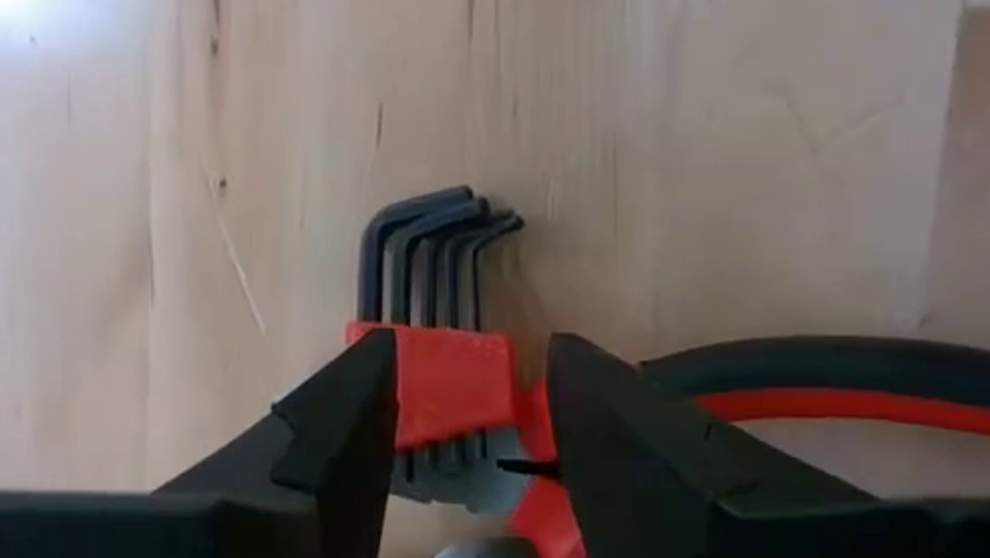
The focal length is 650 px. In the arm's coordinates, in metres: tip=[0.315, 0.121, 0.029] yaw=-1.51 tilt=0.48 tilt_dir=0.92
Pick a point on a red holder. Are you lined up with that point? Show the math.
Red holder: pixel (437, 379)
Spot straight below the gripper: (503, 335)
Offset right in the image ~ -0.013 m
Offset up in the image ~ -0.008 m
Image right, in the arm's axes = (cos(yaw), sin(yaw)) = (cos(-1.51), sin(-1.51)) = (0.061, -0.998)
Image up, in the arm's axes = (-sin(yaw), cos(yaw)) = (0.998, 0.061)
Move = offset right * image right + offset up * image up = -0.013 * (0.061, -0.998) + (-0.008) * (0.998, 0.061) = (-0.009, 0.012) m
Target = tip + move = (0.315, 0.121) + (-0.009, 0.012) = (0.306, 0.133) m
Distance to move = sqrt((-0.009)**2 + 0.012**2) = 0.015 m
Lined up (within 0.02 m)? 0.015 < 0.02, so yes
